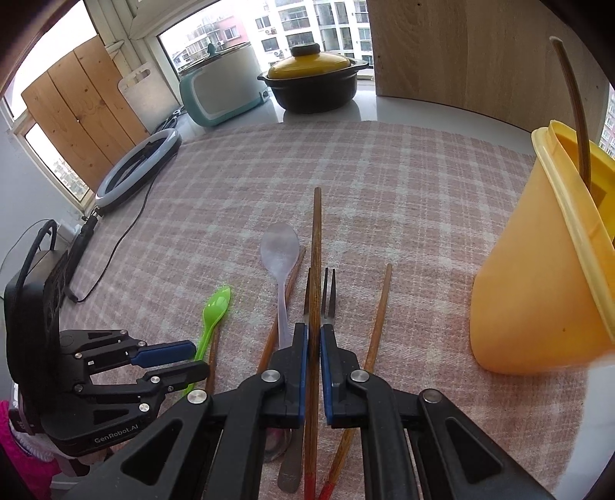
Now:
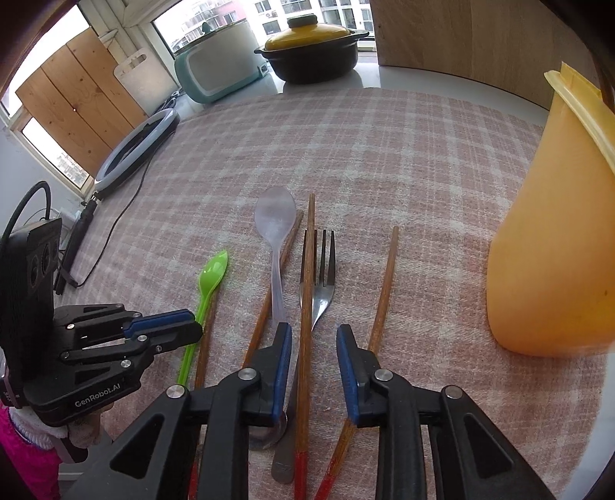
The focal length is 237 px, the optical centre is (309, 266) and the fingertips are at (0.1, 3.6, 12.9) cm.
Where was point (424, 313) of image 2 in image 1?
[414, 341]
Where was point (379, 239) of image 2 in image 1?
[374, 275]
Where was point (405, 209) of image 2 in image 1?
[398, 246]
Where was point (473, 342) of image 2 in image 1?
[457, 365]
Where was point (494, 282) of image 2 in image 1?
[476, 312]
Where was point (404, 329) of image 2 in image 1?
[396, 355]
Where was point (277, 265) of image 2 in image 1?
[282, 297]
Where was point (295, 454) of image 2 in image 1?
[302, 462]
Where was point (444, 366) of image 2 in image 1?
[431, 386]
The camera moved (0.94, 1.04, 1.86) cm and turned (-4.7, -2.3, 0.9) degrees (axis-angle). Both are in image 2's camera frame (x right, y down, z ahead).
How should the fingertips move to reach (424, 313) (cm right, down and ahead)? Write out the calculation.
Match in image 1: (414, 341)
Lens distortion: too large to triangulate
Depth by eye ≈ 13.4 cm
Right of the camera ≈ 7.2 cm
Down from the camera ≈ 3.0 cm
From the fingertips = (right, down, depth) − fingertips = (7.2, 3.0, 13.4) − (0.1, 3.6, 12.9) = (7.1, -0.6, 0.5) cm
Between the fingers? no
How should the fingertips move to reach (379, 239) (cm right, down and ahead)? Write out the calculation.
Match in image 1: (374, 275)
Lens distortion: too large to triangulate
Depth by eye ≈ 16.2 cm
Right of the camera ≈ 5.0 cm
Down from the camera ≈ -1.9 cm
From the fingertips = (right, down, depth) − fingertips = (5.0, -1.9, 16.2) − (0.1, 3.6, 12.9) = (4.9, -5.5, 3.3) cm
Between the fingers? no
